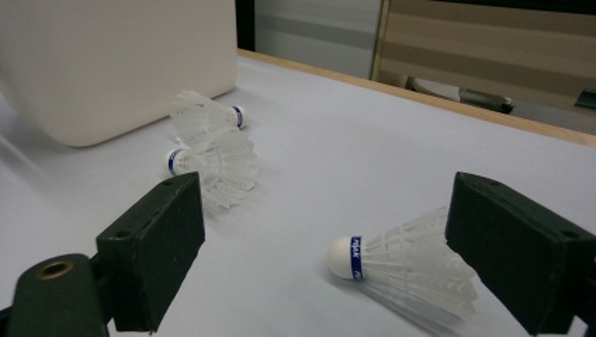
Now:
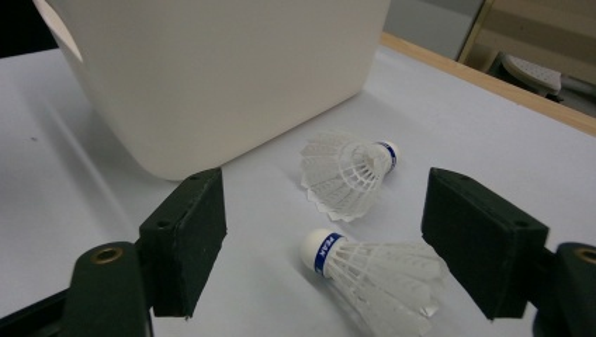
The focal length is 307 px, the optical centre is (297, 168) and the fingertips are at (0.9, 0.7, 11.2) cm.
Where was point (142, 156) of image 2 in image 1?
[51, 127]
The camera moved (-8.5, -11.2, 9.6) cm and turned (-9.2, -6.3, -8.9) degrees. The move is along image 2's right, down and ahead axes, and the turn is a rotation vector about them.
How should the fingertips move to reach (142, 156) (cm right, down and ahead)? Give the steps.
In image 1: (51, 127)
Lens distortion: small
Without the rotation = (51, 127) rotated by (9.2, 6.3, 8.9) degrees = (105, 46)
Disparity in y = 46 - 156 = -110 px
Pixels from centre = 46 - 168 = -122 px
Depth = (focal length × move down - pixels from centre × move ahead) / disparity = (307 × (-11.2) - (-122) × 9.6) / (-110) = (-3438.4 - (-1171.2)) / (-110) = -2267.2 / (-110) = 20.6 cm
Right of the camera = (x - centre x) × depth / focal length = (142 - 297) × 20.6 / 307 = -10.4 cm
Down from the camera = (y - centre y) × depth / focal length = (156 - 168) × 20.6 / 307 = -0.8 cm
From the fingertips = (right, down, depth) - fingertips = (-10.4, -0.8, 20.6) - (0.9, 0.7, 11.2) = (-11.3, -1.5, 9.4) cm
Between the fingers? no
